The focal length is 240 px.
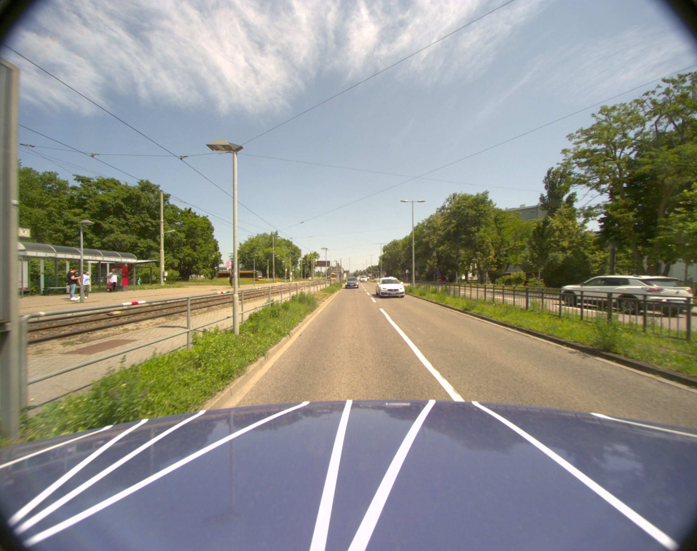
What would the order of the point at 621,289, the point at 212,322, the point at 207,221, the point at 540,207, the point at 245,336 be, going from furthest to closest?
the point at 540,207 → the point at 207,221 → the point at 621,289 → the point at 212,322 → the point at 245,336

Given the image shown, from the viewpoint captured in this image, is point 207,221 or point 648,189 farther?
point 207,221

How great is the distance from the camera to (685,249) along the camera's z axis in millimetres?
12551

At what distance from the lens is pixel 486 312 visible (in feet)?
31.1

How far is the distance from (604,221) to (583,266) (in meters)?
4.46

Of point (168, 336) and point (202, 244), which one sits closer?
point (168, 336)

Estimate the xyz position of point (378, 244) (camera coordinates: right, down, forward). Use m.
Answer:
(6.10, -7.32, 52.54)

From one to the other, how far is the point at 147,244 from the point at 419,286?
3719 cm

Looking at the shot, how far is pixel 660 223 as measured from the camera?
55.5 feet

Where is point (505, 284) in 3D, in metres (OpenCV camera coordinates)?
(22.00, 0.85, 34.51)

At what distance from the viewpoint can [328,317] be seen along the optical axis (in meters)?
9.96

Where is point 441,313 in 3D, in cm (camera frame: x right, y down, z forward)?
(399, 154, 1061)

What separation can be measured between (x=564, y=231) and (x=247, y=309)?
42.7 m

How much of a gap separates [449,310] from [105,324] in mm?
11156

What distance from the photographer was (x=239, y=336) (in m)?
5.33

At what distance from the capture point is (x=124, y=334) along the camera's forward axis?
22.6 feet

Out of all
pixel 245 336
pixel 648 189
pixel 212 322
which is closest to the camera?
pixel 245 336

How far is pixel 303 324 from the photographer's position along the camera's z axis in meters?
8.12

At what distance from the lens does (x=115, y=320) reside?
274 cm

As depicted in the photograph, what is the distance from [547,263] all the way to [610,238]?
612cm

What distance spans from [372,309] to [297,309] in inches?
162

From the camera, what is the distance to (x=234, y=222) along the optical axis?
5.12 metres

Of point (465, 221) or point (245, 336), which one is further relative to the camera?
point (465, 221)
